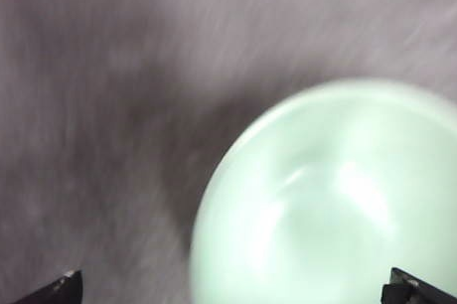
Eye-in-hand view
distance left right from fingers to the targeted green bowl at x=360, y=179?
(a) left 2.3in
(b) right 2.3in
b
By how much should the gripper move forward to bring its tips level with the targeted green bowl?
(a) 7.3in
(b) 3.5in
b
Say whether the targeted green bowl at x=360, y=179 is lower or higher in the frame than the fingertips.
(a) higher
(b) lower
a
